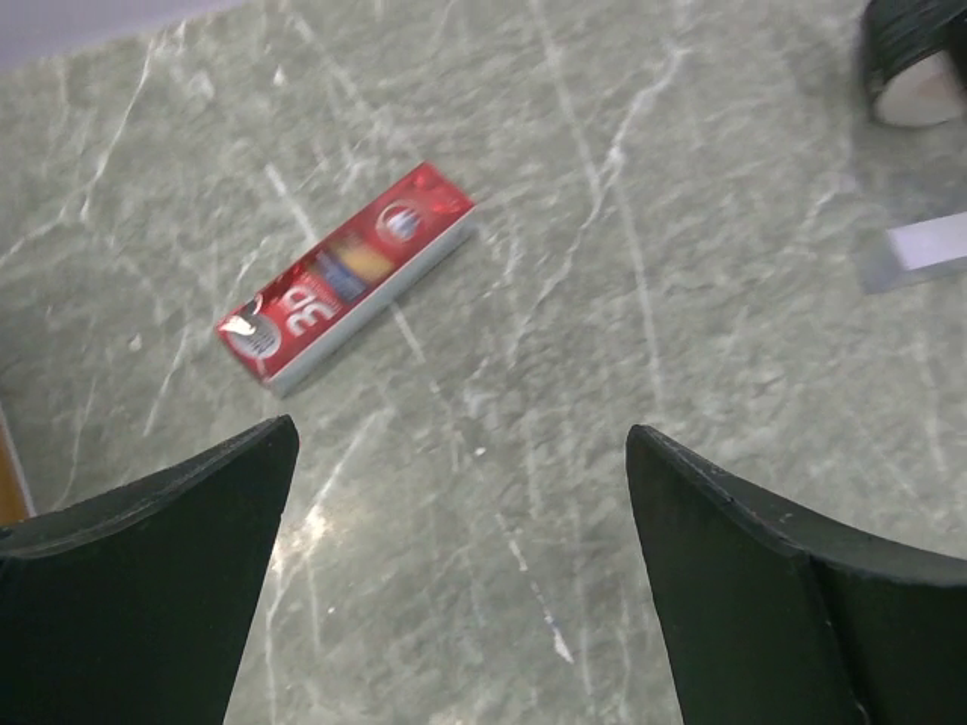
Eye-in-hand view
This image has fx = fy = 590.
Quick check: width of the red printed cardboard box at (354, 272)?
0.062 m

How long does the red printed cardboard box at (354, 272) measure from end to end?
0.194 m

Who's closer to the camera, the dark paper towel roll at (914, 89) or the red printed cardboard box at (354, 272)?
the red printed cardboard box

